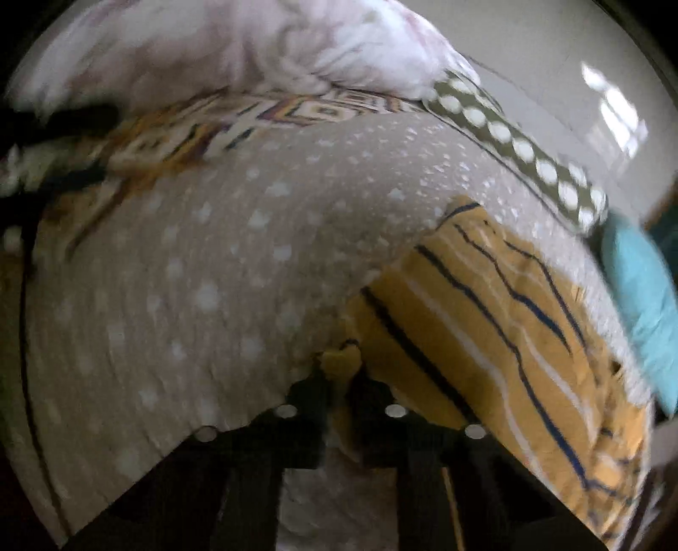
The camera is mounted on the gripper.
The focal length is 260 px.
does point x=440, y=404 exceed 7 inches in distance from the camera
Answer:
No
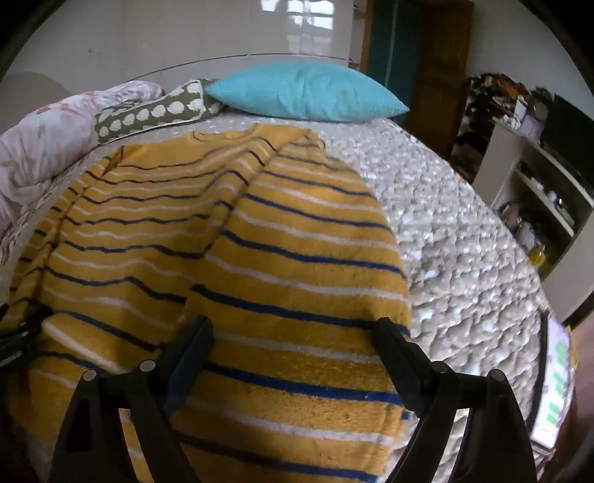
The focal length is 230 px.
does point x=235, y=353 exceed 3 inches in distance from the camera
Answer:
Yes
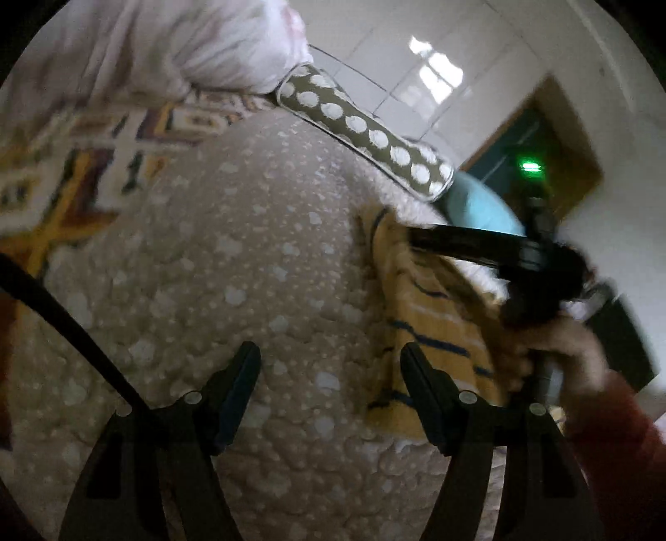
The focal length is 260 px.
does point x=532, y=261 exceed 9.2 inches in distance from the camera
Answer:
No
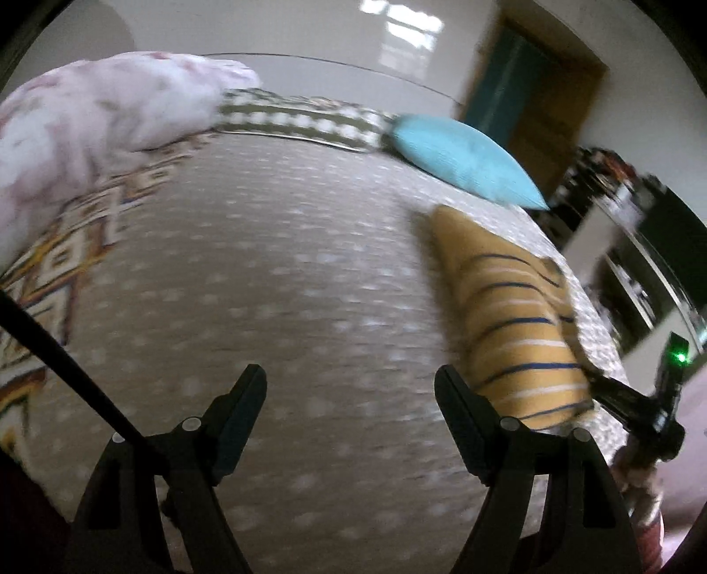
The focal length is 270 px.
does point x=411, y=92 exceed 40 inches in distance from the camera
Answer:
Yes
